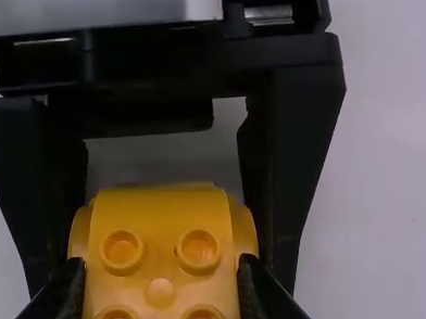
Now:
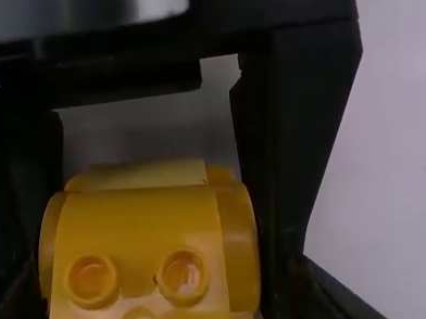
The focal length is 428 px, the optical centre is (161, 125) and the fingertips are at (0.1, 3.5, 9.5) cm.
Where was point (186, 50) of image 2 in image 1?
[204, 85]
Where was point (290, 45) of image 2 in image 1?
[288, 79]
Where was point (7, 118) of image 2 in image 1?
[50, 131]
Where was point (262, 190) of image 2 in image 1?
[262, 212]
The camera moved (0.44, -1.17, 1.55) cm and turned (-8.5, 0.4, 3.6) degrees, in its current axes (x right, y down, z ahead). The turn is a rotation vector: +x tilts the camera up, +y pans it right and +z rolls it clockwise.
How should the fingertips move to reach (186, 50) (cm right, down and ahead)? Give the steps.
In image 1: (204, 85)
Lens distortion: small
With the camera's turn undone = (204, 85) rotated by (8.5, -0.4, -3.6) degrees = (197, 17)
Shift in y = 17 - 50 = -33 px
Pixels from centre = 17 - 125 = -108 px
Depth = (focal length * move down - pixels from centre * move ahead) / shift = (428 * (-1.17) - (-108) * 1.55) / (-33) = (-500.76 - (-167.4)) / (-33) = -333.36 / (-33) = 10.1 cm
Right of the camera = (x - centre x) * depth / focal length = (186 - 161) * 10.1 / 428 = 0.6 cm
Down from the camera = (y - centre y) * depth / focal length = (50 - 125) * 10.1 / 428 = -1.8 cm
Offset = (right, down, depth) - fingertips = (0.6, -1.8, 10.1) - (0.1, 3.5, 9.5) = (0.5, -5.3, 0.6) cm
Between the fingers? no
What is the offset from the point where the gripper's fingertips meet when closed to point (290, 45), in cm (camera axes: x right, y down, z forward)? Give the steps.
In image 1: (288, 79)
Lens distortion: small
With the camera's turn undone = (288, 79) rotated by (8.5, -0.4, -3.6) degrees = (283, 5)
Shift in y = 5 - 45 = -40 px
Pixels from centre = 5 - 125 = -120 px
Depth = (focal length * move down - pixels from centre * move ahead) / shift = (428 * (-1.17) - (-120) * 1.55) / (-40) = (-500.76 - (-186)) / (-40) = -314.76 / (-40) = 7.9 cm
Right of the camera = (x - centre x) * depth / focal length = (290 - 161) * 7.9 / 428 = 2.4 cm
Down from the camera = (y - centre y) * depth / focal length = (45 - 125) * 7.9 / 428 = -1.5 cm
Offset = (right, down, depth) - fingertips = (2.4, -1.5, 7.9) - (0.1, 3.5, 9.5) = (2.3, -5.0, -1.6) cm
Between the fingers? no
